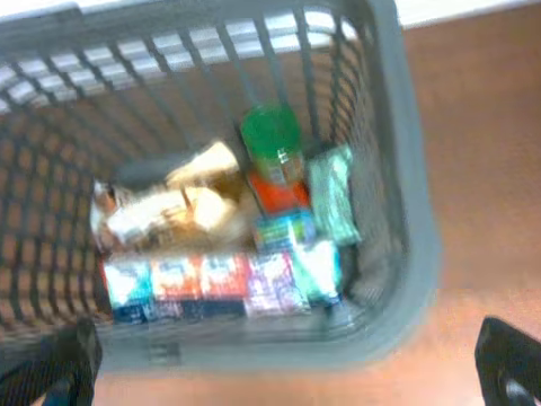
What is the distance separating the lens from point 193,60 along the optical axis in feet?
1.234

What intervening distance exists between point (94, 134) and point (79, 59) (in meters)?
0.142

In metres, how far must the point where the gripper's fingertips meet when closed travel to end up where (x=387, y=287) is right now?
0.135

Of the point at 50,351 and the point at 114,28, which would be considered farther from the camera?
the point at 114,28

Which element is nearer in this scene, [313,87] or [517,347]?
[517,347]

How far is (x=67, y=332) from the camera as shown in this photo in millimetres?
85

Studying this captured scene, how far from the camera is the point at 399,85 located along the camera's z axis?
0.783ft

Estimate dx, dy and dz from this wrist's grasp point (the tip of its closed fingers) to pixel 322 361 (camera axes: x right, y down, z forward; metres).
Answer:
(0.024, 0.053, 0.105)

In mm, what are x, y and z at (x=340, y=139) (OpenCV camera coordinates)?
(91, -81, 464)

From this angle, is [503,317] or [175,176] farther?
[175,176]

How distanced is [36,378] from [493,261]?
0.499m

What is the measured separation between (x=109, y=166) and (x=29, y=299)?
211 mm

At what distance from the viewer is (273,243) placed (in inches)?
16.22

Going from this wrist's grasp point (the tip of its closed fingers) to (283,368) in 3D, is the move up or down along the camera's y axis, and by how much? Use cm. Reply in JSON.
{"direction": "down", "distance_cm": 5.8}

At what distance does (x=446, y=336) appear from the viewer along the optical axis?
435 millimetres

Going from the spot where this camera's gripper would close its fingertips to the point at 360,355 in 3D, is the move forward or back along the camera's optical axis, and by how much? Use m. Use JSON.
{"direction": "forward", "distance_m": 0.102}

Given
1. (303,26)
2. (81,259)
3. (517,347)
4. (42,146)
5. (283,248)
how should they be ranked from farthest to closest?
(81,259), (42,146), (283,248), (303,26), (517,347)

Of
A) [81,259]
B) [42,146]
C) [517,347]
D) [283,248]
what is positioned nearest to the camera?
[517,347]

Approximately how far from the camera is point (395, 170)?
0.227m

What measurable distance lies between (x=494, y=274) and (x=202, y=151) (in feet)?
1.390

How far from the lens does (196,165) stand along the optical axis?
531 millimetres

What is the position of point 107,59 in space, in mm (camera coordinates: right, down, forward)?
(-161, -143, 369)

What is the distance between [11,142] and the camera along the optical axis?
42.2 cm

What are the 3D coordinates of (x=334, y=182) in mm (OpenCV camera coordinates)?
(79, -26, 450)

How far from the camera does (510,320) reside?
16.71 inches

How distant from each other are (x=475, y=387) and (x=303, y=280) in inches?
9.51

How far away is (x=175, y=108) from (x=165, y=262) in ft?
0.608
